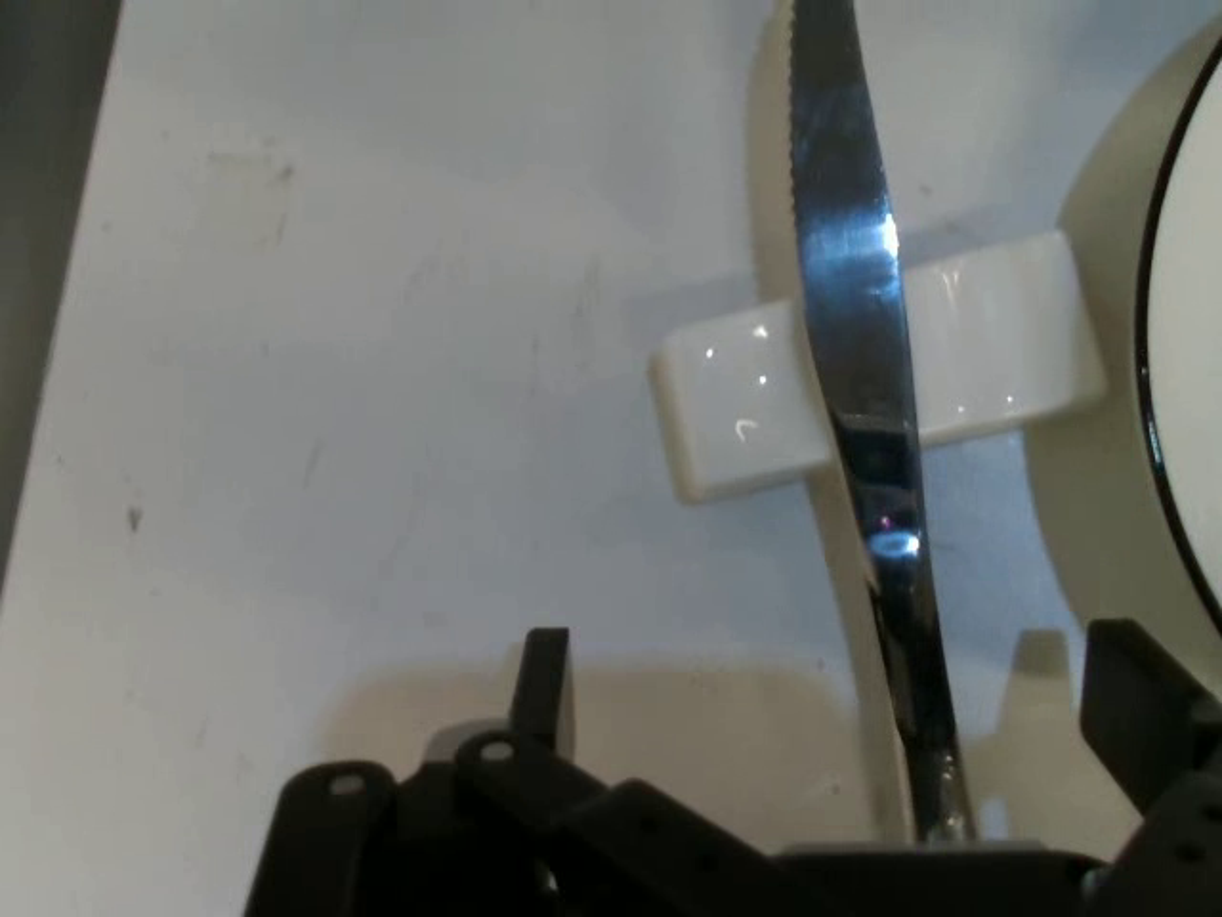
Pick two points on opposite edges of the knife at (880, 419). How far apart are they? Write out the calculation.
Actual span ≈ 1.4 cm
Edges: (831, 426), (915, 415)
Span in pixels = √((915 − 831)² + (426 − 415)²) = 85 px
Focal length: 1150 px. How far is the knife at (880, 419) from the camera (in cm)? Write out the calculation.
Depth = focal length × actual span / span in pixels = 1150 × 1.4 / 85 = 18.9 cm
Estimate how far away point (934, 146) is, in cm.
22.4
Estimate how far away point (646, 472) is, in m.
0.224
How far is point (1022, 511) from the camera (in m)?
0.214
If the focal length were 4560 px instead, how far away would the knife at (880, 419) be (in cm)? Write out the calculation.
Depth = focal length × actual span / span in pixels = 4560 × 1.4 / 85 = 75.1 cm
